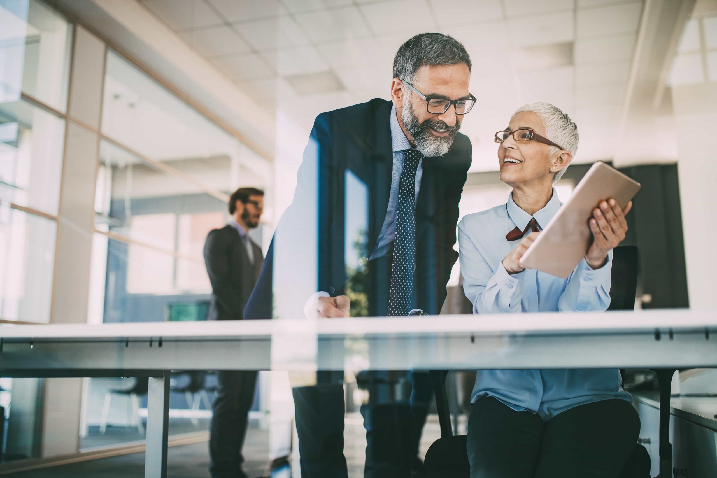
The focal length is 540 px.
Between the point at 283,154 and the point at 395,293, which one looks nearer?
the point at 395,293

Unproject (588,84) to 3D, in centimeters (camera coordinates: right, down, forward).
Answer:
(125, -84, 294)

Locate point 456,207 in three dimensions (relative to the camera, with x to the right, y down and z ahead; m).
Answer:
(0.33, -0.10, 1.81)

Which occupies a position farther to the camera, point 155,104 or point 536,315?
point 155,104

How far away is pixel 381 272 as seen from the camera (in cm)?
201

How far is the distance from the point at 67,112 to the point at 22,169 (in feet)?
1.77

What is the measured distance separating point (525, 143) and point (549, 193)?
17cm

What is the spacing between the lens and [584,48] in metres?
2.98

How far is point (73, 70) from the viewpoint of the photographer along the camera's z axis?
3443 millimetres

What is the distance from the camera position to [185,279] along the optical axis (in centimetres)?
458

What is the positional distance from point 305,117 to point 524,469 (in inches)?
101

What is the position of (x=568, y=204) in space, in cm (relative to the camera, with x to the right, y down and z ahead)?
(41, -7, 105)

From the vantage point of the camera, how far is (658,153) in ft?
12.1

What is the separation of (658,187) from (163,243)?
3.77 m

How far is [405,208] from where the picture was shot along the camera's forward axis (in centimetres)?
189

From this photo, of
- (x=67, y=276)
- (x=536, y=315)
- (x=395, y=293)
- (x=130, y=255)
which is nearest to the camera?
(x=536, y=315)

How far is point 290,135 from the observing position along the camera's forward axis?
2.95 meters

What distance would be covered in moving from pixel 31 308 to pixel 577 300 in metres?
2.94

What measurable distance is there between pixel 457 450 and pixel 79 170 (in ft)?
10.5

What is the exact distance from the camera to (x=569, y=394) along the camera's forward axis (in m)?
1.16

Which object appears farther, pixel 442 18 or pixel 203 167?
pixel 203 167

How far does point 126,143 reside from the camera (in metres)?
4.01

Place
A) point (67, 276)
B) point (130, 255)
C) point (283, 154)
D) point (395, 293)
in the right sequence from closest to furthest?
point (395, 293) < point (283, 154) < point (67, 276) < point (130, 255)
